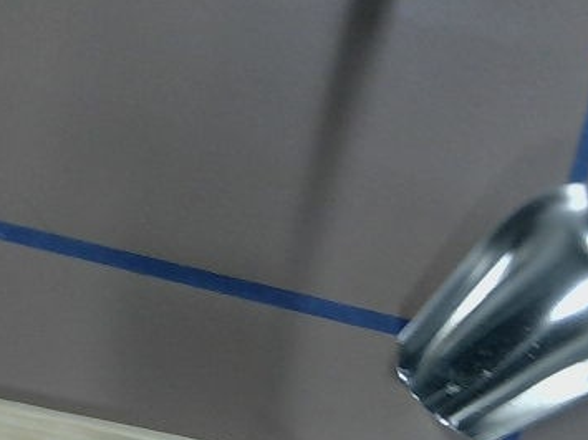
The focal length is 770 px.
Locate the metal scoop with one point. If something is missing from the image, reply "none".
<552, 305>
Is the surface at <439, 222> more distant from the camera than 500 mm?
Nope
